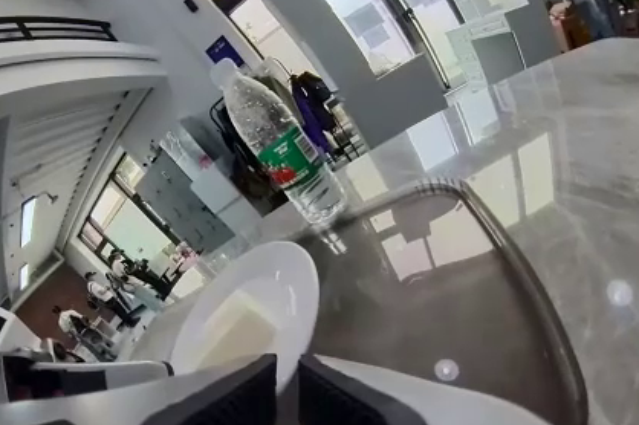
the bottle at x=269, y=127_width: 6.0cm
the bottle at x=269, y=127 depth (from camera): 23.4cm
